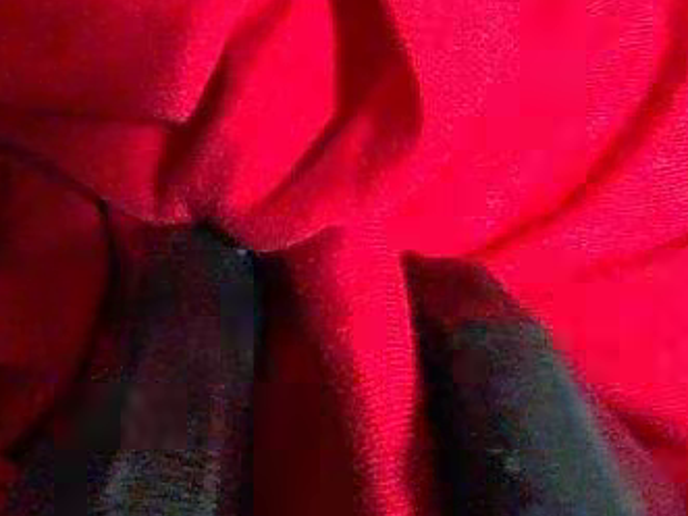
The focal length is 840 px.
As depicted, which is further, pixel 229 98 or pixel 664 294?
pixel 664 294

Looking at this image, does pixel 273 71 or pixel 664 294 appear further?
pixel 664 294

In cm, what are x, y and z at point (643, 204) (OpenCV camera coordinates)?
(3.5, -0.6, 10.2)

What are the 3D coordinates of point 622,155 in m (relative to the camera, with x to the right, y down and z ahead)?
(0.032, -0.012, 0.101)

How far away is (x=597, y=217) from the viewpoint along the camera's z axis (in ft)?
0.328

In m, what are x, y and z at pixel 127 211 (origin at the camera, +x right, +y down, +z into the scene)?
(-0.022, -0.005, 0.084)

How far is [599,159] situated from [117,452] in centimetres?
6.6

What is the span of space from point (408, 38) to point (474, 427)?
0.036 meters

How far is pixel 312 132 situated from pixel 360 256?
0.042 feet

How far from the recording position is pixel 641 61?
10.3 cm

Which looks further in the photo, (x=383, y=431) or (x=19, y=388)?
(x=19, y=388)

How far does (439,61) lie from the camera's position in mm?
81

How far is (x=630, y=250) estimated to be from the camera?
10.3cm

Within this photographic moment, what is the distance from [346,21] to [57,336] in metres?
0.046

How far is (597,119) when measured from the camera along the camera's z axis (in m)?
0.100

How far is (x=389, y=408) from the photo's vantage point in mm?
72

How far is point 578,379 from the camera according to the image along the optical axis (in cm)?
7.3

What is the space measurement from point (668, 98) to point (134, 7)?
0.206 feet

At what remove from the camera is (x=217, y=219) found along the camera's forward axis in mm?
82

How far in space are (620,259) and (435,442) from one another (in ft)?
0.135

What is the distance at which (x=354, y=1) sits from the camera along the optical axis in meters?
0.081
